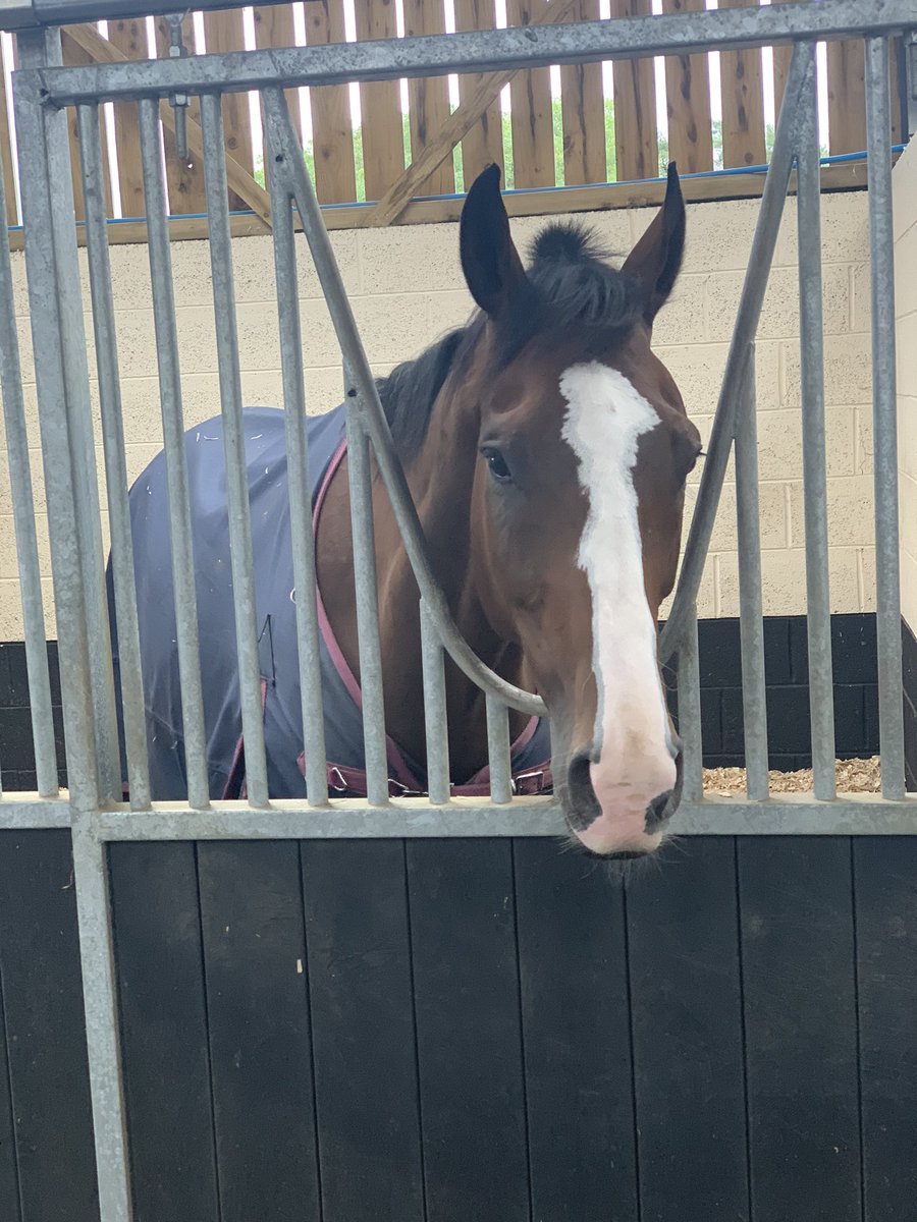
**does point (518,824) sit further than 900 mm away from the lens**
Yes.

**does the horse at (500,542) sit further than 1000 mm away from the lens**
Yes.

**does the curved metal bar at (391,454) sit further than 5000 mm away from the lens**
No.

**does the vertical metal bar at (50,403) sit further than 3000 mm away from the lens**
No.

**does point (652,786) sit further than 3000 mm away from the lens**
No.

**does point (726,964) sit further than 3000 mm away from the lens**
No.

